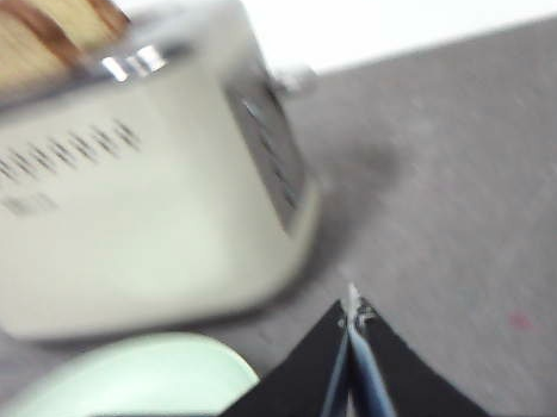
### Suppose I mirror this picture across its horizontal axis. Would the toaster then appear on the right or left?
left

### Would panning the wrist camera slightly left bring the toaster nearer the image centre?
yes

